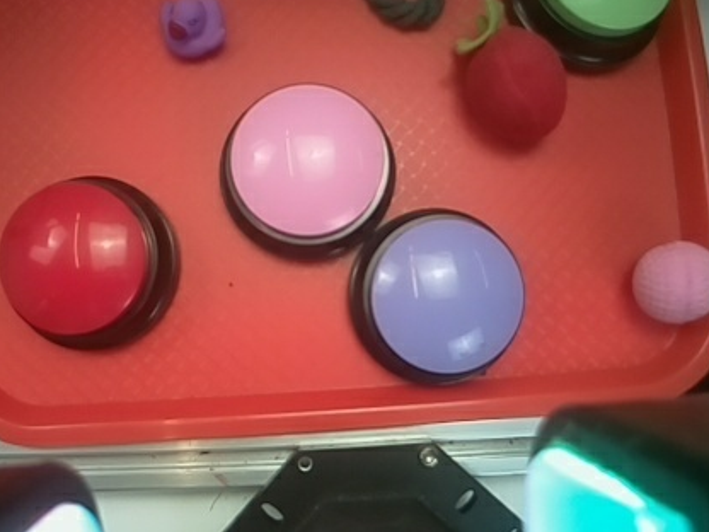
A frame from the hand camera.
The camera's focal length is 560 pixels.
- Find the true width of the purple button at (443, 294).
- The purple button at (443, 294): about 81 mm.
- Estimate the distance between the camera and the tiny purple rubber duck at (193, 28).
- I'd estimate 279 mm.
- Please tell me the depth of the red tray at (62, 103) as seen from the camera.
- Somewhere near 290 mm.
